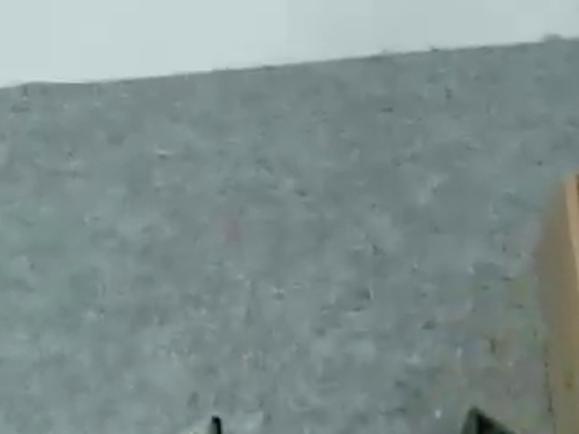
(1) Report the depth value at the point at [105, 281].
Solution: ~16.5 inches
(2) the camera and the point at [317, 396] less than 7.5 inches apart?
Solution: no
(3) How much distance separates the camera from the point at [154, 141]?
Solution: ~19.5 inches
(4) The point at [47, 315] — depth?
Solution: ~15.9 inches
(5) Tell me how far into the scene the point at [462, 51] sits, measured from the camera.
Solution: ~21.7 inches
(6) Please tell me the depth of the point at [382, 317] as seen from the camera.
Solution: ~15.6 inches
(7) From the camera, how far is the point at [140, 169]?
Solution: ~18.9 inches
